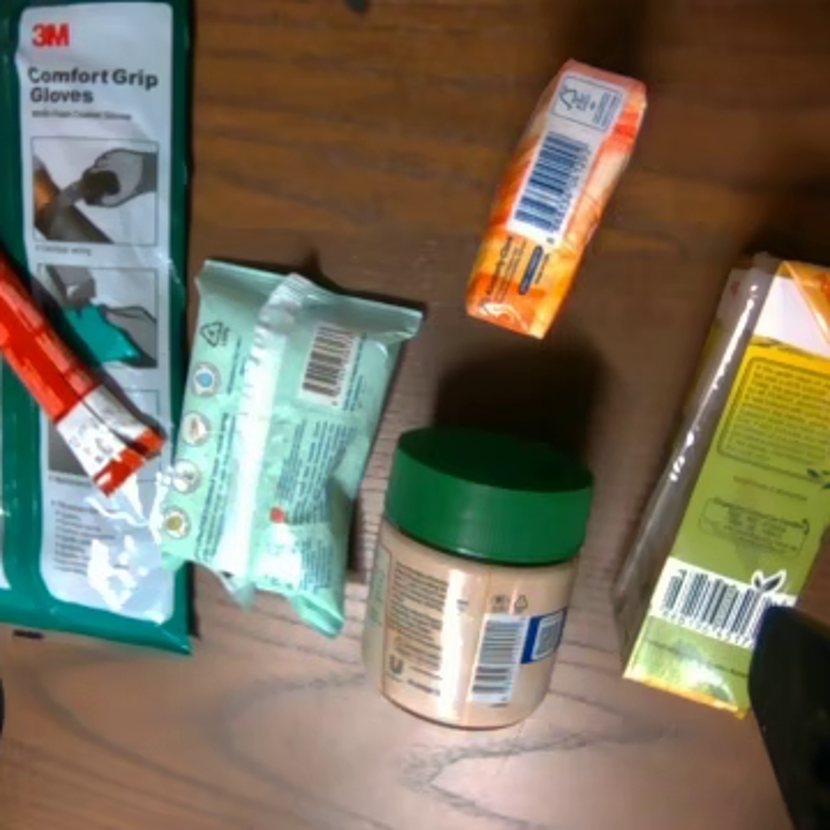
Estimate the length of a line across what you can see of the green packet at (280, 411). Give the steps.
True size ≈ 12.1 cm
Opposite edges: (233, 593), (313, 285)
Size in the image = √((313 - 233)² + (593 - 285)²) = 318 px
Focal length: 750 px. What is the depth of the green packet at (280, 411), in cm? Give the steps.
Distance = focal length × true size / size in the image = 750 × 12.1 / 318 = 28.5 cm
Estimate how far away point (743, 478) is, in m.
0.207
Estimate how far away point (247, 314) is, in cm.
27.1
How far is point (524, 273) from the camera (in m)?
0.214
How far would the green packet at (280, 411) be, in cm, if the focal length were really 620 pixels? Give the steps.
Distance = focal length × true size / size in the image = 620 × 12.1 / 318 = 23.6 cm
